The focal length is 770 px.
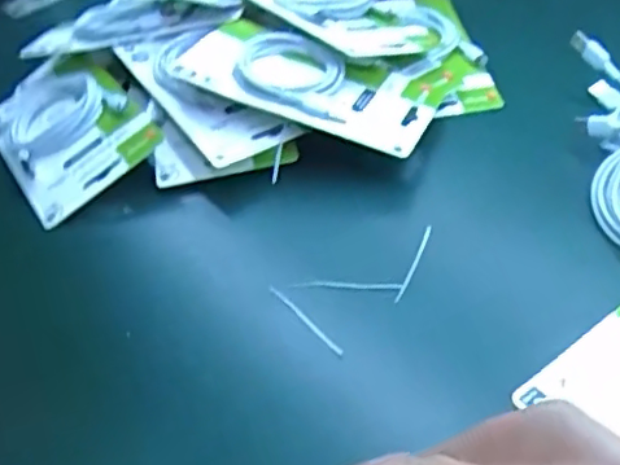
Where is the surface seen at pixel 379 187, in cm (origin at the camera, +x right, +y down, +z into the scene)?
(5.0, -3.3, 55.1)

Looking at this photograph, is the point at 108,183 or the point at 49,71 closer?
the point at 108,183

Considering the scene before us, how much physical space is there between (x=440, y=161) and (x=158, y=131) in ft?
0.656

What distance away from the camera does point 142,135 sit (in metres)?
0.542

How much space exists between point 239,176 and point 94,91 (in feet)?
0.456

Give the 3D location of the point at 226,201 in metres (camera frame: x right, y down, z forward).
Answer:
(-0.058, -0.022, 0.545)

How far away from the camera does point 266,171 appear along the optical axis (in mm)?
535

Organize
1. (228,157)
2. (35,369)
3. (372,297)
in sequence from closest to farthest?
(228,157) < (372,297) < (35,369)

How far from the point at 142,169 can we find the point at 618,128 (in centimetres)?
31.8

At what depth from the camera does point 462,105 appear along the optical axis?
56.6 centimetres

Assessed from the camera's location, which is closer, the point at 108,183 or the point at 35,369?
the point at 108,183

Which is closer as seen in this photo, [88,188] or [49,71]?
[88,188]

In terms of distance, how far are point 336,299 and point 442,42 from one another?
22.1 cm

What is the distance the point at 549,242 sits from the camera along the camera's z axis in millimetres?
572

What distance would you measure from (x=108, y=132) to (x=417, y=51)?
23.5cm

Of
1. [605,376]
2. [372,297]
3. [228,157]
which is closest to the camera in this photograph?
[605,376]

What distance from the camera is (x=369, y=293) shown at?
23.13 inches

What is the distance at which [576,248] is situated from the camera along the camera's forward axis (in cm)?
57.1

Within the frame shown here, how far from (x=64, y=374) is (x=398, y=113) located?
0.411 metres

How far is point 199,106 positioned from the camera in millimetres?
543

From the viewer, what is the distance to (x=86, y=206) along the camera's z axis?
53.1 centimetres

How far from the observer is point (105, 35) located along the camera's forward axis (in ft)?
2.004

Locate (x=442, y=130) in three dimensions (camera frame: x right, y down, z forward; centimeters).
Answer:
(9.7, -7.5, 55.6)
